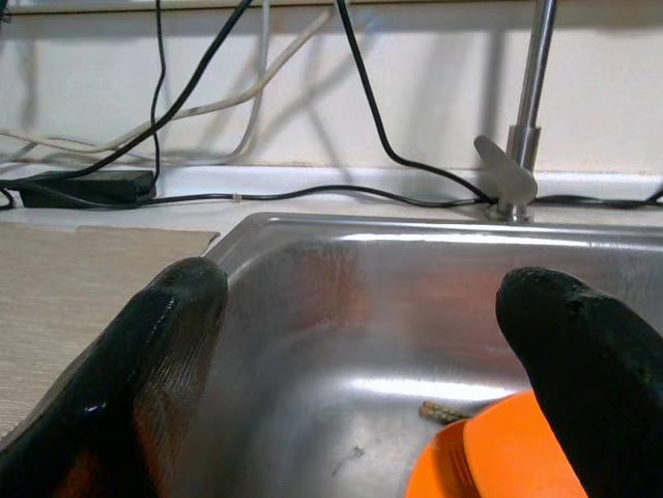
**what is distance of the spot at pixel (x=411, y=250) to the camera
[1] 389 millimeters [2] 796 millimeters**
1

**How far is the spot at pixel (x=495, y=420) from where the picture was taken?
[1] 324 millimeters [2] 460 millimeters [3] 161 millimeters [4] 229 millimeters**
1

**Estimate the distance from the camera to the spot at pixel (x=119, y=291).
[1] 274 millimeters [2] 437 millimeters**
1

**How much distance lies between the spot at pixel (x=9, y=384) and the spot at pixel (x=201, y=223), point to point?
[1] 236 millimeters [2] 141 millimeters**
1

**Camera-to-spot at pixel (x=201, y=223) range?
[1] 587 millimeters [2] 408 millimeters**
2

